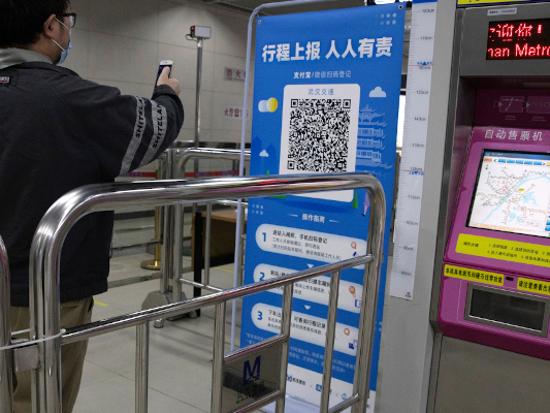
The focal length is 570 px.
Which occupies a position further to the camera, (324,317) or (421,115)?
(324,317)

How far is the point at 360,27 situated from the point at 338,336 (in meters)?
1.25

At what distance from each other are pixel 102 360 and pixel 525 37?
258cm

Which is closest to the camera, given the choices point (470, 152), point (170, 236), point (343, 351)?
point (470, 152)

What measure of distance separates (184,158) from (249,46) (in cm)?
114

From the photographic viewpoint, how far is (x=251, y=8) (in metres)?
9.07

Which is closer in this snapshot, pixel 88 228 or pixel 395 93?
pixel 88 228

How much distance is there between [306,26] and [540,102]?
0.99 metres

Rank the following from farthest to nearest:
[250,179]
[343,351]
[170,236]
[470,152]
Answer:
[170,236]
[343,351]
[470,152]
[250,179]

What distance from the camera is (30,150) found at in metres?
1.42

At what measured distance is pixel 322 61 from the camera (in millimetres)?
2328

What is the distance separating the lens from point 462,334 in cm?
199

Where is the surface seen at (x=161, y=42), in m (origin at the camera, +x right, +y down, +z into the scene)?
(-1.57, -2.28, 8.14)

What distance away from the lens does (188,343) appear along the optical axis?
3.44 m

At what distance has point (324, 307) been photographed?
2.39 m

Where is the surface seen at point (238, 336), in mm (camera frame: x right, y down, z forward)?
(-237, 858, 3747)

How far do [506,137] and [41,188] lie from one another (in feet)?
4.76

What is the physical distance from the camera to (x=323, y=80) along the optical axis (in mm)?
2331

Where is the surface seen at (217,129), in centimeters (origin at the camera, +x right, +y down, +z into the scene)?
(-92, -123, 925)

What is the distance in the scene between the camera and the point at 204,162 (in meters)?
7.22

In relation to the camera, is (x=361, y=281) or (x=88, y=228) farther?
(x=361, y=281)

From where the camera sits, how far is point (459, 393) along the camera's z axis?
2.03m

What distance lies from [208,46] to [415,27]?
7238mm
